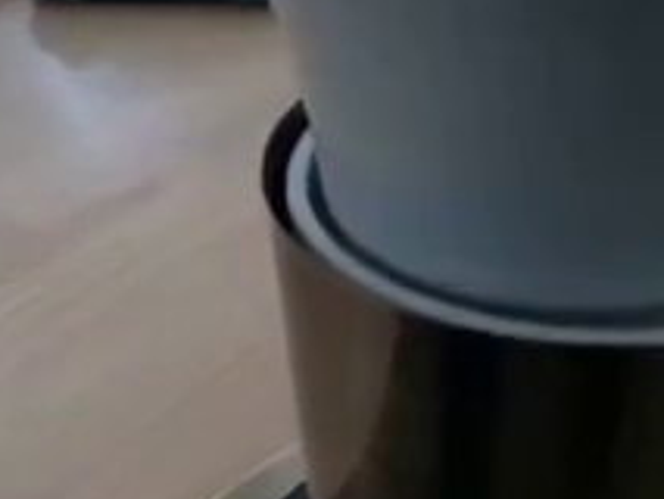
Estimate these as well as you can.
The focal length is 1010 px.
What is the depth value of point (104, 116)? approximately 0.244 m
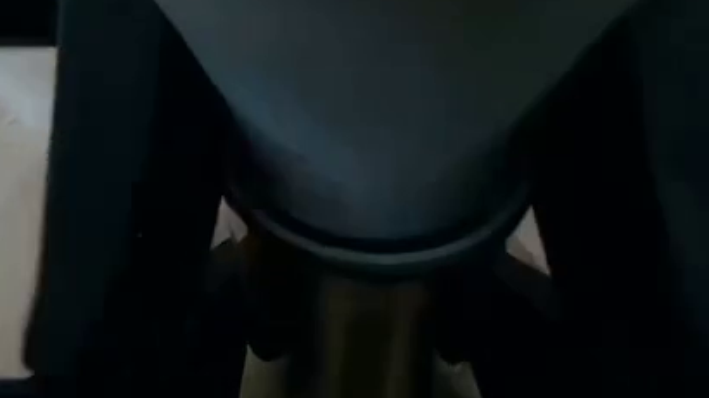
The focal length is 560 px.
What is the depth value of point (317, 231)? approximately 0.071 m
